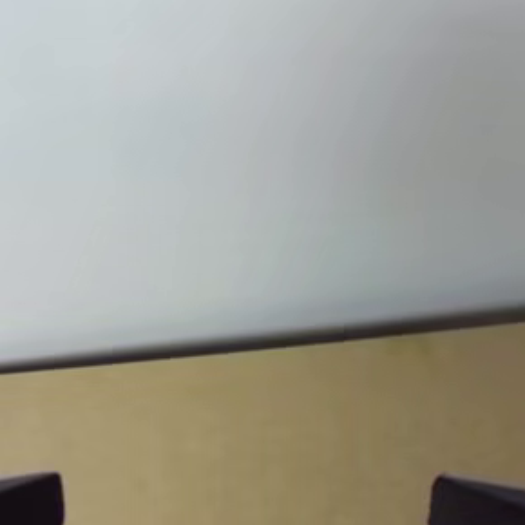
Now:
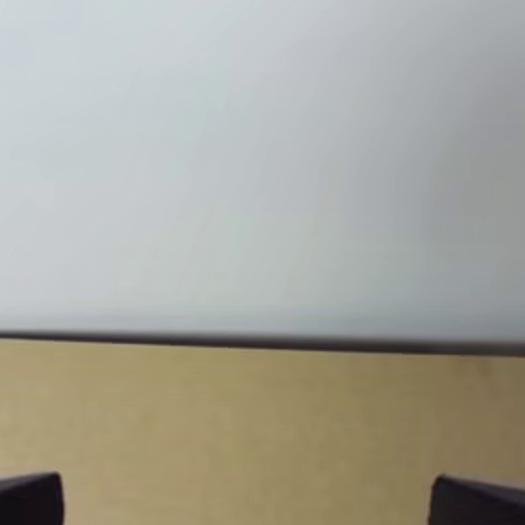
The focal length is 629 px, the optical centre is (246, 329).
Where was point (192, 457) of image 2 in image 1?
[115, 484]
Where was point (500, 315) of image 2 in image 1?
[437, 290]
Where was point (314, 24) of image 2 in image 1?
[152, 6]
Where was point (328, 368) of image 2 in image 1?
[252, 371]
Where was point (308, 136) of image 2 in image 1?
[175, 129]
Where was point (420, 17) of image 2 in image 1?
out of view
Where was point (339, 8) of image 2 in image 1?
out of view
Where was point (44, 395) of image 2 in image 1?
out of view
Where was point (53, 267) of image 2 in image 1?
out of view
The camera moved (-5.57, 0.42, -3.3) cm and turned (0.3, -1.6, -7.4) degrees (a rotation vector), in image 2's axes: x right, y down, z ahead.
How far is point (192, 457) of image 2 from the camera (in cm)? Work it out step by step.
Match in image 1: (115, 484)
Lens distortion: too large to triangulate
Depth by eye ~ 47.3 cm
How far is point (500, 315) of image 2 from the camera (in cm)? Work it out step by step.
Match in image 1: (437, 290)
Lens distortion: too large to triangulate
Depth by eye ~ 56.2 cm
